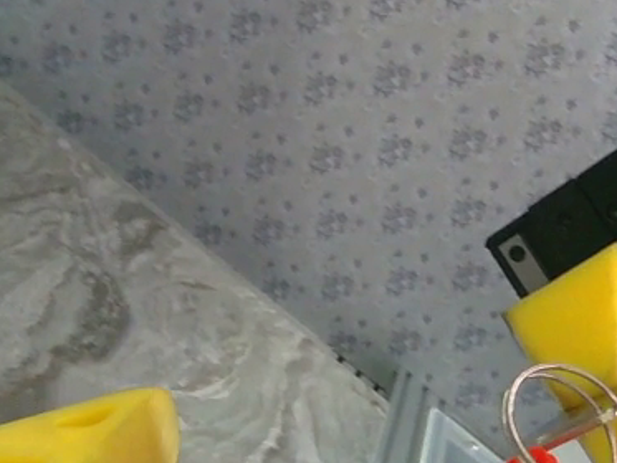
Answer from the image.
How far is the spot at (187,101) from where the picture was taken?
About 0.827m from the camera.
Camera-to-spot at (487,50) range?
I'd say 0.695m.
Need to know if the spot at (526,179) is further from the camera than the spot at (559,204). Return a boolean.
True
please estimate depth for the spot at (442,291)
Close to 0.825m.
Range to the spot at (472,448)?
It's about 0.843m away.
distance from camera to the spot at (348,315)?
It's 0.877m away.
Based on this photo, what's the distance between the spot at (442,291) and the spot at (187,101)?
I'd say 0.401m.
